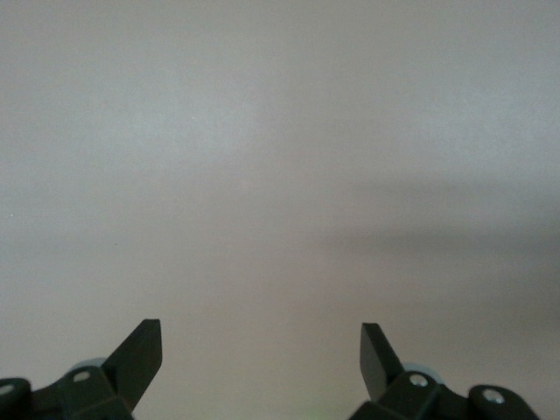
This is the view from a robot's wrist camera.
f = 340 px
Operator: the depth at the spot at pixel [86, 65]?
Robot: It's roughly 56.5 cm from the lens.
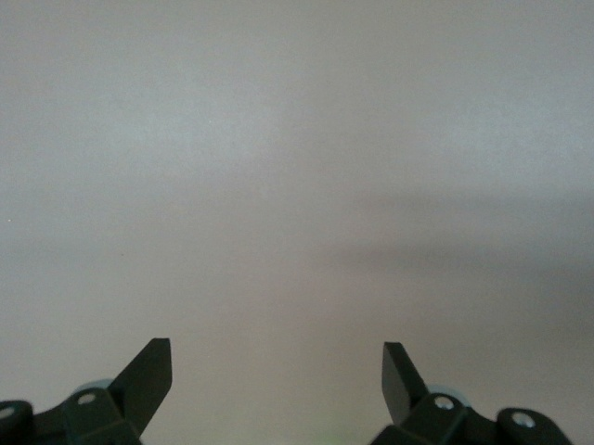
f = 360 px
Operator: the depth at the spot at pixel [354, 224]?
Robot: It's roughly 58.5 cm from the lens.
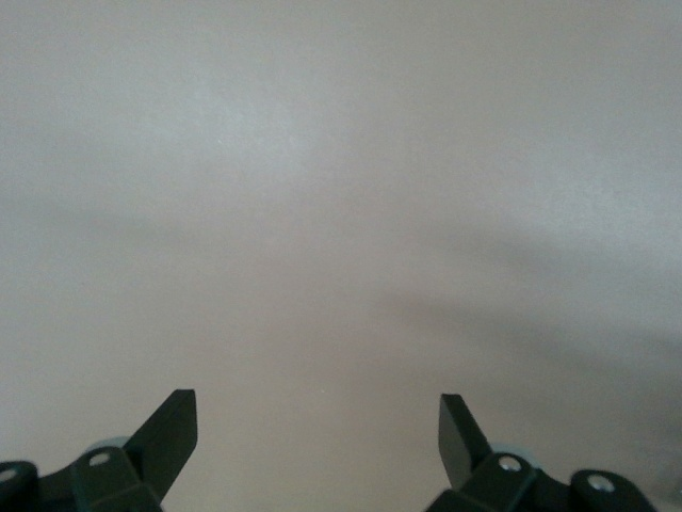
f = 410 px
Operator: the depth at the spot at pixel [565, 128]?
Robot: It's roughly 46.9 cm from the lens.
